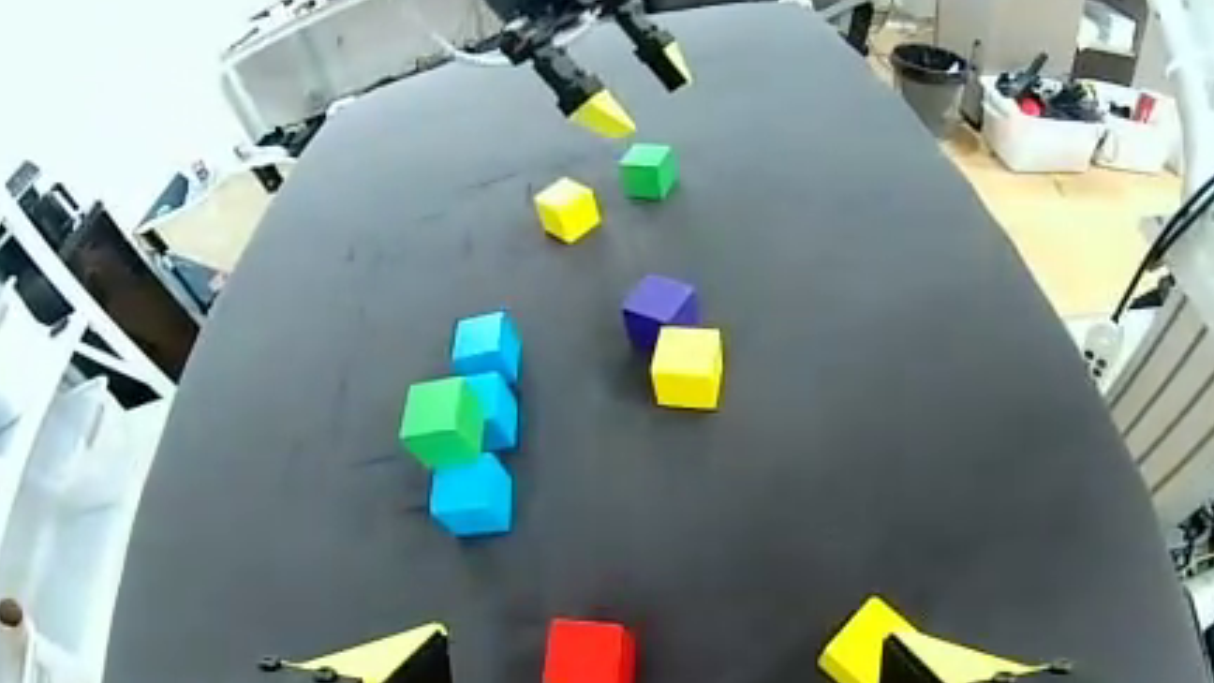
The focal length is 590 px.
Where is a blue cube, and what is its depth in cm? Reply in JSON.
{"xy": [470, 493], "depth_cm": 26.6}
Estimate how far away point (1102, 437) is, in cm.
26.1
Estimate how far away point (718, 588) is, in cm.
25.6
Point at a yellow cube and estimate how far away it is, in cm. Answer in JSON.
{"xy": [687, 352], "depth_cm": 29.2}
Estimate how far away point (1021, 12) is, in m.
1.287
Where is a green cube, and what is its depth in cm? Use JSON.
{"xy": [445, 414], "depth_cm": 25.5}
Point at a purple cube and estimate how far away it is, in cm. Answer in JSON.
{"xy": [664, 302], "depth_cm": 31.2}
